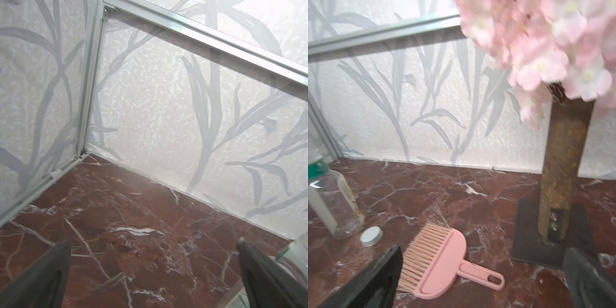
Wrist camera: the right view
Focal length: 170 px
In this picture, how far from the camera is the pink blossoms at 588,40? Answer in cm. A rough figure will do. 12 centimetres
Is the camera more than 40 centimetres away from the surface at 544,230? no
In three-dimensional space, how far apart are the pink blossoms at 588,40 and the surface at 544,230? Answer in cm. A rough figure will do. 29 centimetres
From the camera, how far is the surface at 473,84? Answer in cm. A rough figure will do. 50 centimetres
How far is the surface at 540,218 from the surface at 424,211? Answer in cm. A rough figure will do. 28 centimetres
